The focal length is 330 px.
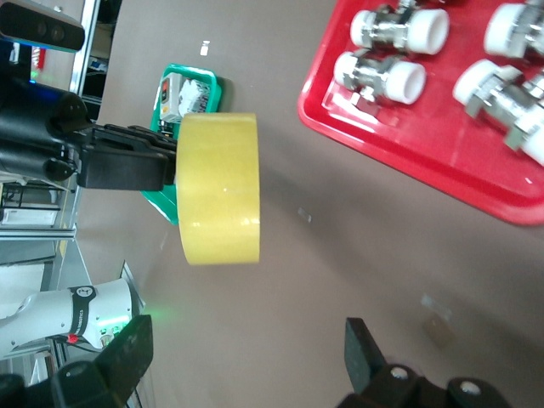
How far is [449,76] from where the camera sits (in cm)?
35.2

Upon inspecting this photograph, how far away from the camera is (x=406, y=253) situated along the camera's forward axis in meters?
0.374

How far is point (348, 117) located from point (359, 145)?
0.193 feet

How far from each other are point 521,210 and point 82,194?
1.518 m

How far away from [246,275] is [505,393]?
0.380 m

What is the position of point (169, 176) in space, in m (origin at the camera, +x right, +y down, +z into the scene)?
(-0.080, -0.022, 0.252)

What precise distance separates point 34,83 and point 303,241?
0.359m

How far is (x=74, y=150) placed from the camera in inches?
9.22

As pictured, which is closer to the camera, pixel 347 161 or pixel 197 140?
pixel 197 140

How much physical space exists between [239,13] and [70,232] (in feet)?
4.090

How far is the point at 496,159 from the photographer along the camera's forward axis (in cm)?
31.0

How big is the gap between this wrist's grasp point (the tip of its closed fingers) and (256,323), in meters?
0.408

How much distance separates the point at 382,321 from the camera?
1.278ft

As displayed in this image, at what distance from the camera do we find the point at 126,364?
0.122 meters

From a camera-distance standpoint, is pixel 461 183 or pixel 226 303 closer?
pixel 461 183

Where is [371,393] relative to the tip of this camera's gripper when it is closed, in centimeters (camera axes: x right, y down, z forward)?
(3.9, -0.5, -6.9)

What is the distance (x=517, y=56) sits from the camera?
0.277m

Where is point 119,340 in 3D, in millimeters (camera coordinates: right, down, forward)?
(-59, 52, 125)

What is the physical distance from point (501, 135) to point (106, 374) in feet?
1.178

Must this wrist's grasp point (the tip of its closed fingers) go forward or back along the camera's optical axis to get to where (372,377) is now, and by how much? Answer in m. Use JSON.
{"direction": "back", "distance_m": 0.053}

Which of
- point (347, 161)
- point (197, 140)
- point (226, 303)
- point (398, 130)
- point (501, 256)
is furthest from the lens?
point (226, 303)

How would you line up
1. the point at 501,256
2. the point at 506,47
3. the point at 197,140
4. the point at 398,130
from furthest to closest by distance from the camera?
the point at 398,130
the point at 501,256
the point at 506,47
the point at 197,140

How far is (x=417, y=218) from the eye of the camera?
0.368m

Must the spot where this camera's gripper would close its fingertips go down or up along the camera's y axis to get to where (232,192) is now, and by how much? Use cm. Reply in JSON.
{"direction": "up", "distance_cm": 6.8}

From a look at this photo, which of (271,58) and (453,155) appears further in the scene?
(271,58)

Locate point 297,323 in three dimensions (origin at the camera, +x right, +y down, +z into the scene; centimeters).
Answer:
(3.5, 17.3, 48.2)

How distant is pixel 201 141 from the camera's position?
210 mm
